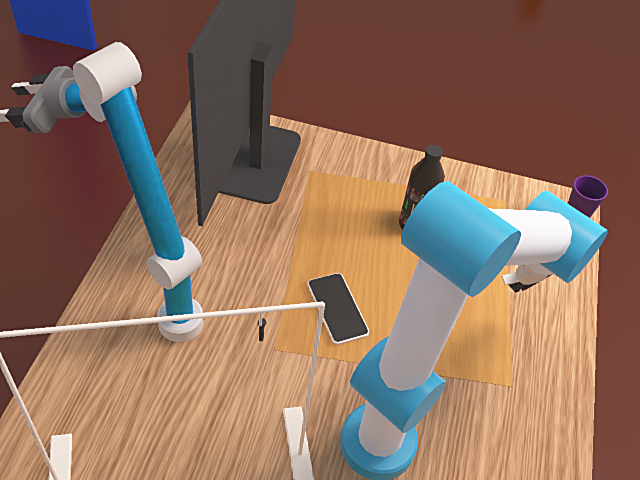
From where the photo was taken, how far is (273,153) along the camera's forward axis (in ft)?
5.202

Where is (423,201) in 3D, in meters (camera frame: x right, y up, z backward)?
(0.113, 0.042, -0.824)

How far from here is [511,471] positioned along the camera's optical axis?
46.78 inches

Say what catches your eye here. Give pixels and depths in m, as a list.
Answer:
- monitor [239,102]: 1.349 m
- phone [338,309]: 1.347 m

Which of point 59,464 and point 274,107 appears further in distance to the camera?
point 274,107

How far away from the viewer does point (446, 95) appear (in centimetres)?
324.0

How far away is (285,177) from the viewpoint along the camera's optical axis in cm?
154.6

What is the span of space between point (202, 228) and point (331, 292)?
11.23 inches

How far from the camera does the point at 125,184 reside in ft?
9.044

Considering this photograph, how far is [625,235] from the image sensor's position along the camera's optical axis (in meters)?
2.803

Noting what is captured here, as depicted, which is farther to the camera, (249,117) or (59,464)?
(249,117)

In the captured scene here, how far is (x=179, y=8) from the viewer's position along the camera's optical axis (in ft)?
11.426

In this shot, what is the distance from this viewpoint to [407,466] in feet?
3.795

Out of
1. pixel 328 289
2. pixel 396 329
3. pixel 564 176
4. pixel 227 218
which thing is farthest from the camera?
pixel 564 176

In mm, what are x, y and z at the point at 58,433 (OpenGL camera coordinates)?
(-403, -299, -1166)

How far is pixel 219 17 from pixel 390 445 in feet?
2.229

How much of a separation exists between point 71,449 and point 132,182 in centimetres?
42.4

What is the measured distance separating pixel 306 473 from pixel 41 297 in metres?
1.549
